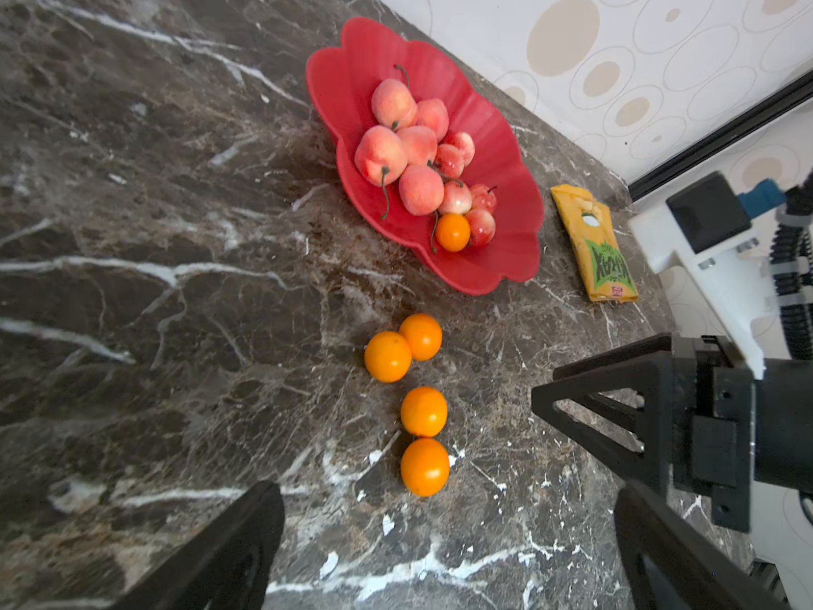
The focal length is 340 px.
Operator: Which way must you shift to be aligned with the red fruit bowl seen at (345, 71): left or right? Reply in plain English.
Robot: Aligning the TCP with the red fruit bowl seen at (345, 71) requires a shift to the left.
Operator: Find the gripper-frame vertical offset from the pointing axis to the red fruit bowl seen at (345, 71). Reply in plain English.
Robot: The up/down offset of the red fruit bowl seen at (345, 71) from the tool axis, in the gripper's own frame, is 12.1 cm up.
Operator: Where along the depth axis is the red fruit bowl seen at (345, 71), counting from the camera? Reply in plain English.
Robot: The distance from the camera to the red fruit bowl seen at (345, 71) is 27.6 cm.
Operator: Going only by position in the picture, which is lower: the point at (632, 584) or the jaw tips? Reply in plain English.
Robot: The point at (632, 584) is lower in the picture.
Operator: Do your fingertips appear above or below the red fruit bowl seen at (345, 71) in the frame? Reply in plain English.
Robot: The fingertips appear below the red fruit bowl seen at (345, 71) in the frame.
